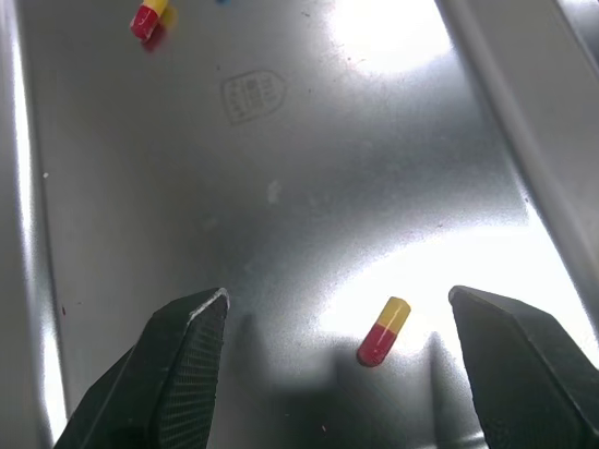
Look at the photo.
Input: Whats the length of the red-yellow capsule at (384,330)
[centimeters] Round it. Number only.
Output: 2
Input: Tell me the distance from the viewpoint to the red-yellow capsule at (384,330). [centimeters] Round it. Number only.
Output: 12
